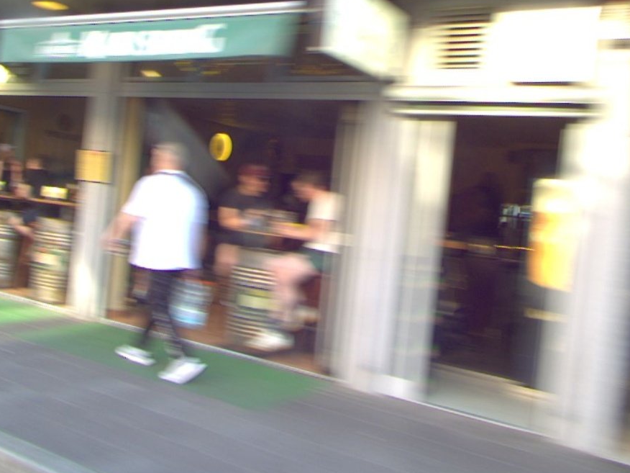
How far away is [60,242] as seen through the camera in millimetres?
7907

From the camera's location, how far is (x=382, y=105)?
5.52 meters

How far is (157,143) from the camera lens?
47.1 ft

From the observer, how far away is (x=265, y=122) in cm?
1464

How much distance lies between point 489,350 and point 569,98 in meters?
3.74

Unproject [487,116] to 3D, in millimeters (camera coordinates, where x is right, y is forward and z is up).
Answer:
(1225, 4981, 811)

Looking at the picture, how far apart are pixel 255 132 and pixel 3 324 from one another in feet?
34.8

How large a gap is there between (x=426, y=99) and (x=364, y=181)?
834 mm

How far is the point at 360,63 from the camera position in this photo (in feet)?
16.1

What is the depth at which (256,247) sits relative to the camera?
254 inches

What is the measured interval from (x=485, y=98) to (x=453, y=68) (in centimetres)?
51

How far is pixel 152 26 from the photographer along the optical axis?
519 centimetres

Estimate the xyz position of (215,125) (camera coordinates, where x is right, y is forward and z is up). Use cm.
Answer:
(-220, 1590, 238)

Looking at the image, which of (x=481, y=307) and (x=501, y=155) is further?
(x=501, y=155)

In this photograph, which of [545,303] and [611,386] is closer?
[611,386]

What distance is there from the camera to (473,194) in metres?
14.4

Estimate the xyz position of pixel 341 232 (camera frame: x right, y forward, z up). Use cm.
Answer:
(22, 587, 3)

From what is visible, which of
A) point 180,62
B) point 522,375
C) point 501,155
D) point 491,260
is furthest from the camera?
point 501,155

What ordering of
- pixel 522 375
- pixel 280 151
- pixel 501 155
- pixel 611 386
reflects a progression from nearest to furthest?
pixel 611 386 < pixel 522 375 < pixel 501 155 < pixel 280 151

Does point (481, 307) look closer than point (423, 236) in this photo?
No

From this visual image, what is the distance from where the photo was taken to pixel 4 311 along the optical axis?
24.6 ft

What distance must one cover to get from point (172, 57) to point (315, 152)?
1162cm

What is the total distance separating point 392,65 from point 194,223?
6.25 feet
